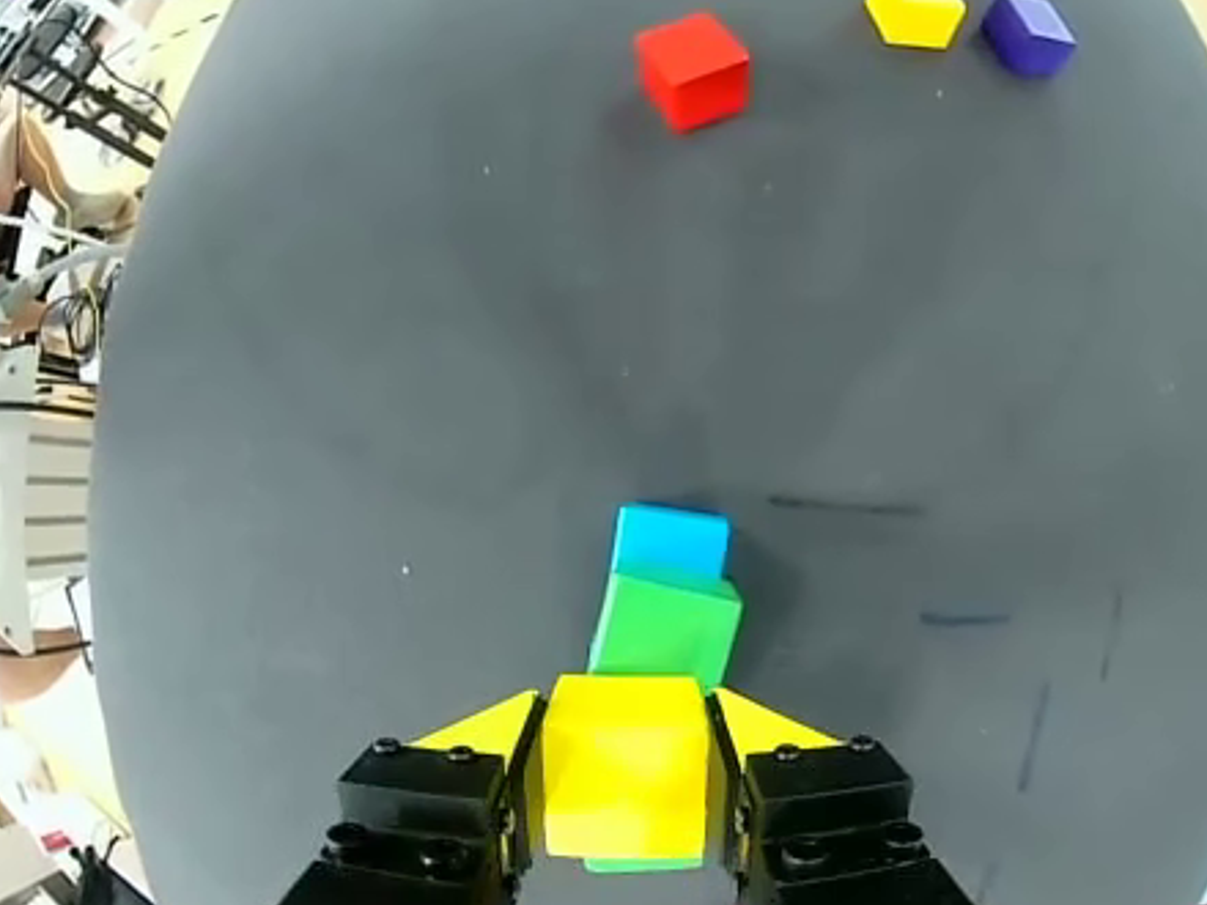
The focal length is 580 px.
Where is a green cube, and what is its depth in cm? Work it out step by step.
Pixel: (667, 623)
Edge pixels: (603, 618), (733, 637)
Size in pixels = √((733 − 603)² + (637 − 618)²) = 131 px
True size ≈ 2.9 cm
Distance = focal length × true size / size in pixels = 580 × 2.9 / 131 = 12.8 cm
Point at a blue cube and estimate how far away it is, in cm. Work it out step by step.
Pixel: (656, 536)
Edge pixels: (616, 537), (728, 544)
Size in pixels = √((728 − 616)² + (544 − 537)²) = 112 px
True size ≈ 3.0 cm
Distance = focal length × true size / size in pixels = 580 × 3.0 / 112 = 15.5 cm
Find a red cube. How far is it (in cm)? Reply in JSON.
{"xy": [692, 61], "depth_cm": 15.4}
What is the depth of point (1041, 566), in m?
0.172
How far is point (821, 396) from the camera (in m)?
0.179
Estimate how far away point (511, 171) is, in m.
0.188
